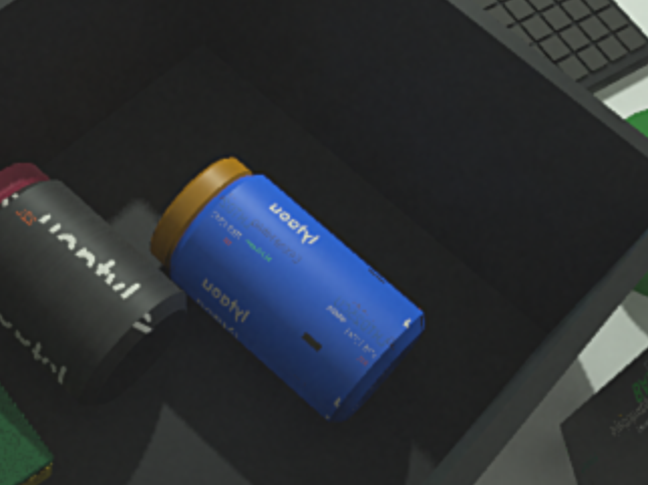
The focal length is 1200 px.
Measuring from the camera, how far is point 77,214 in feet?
1.96

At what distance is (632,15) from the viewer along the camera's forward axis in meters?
0.86

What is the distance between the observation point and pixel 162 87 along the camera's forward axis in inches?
28.89

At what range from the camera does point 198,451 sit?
62.7cm

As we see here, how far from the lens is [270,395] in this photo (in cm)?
65.2

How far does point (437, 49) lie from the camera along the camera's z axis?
62.1cm

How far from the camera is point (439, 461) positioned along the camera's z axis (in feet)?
2.15
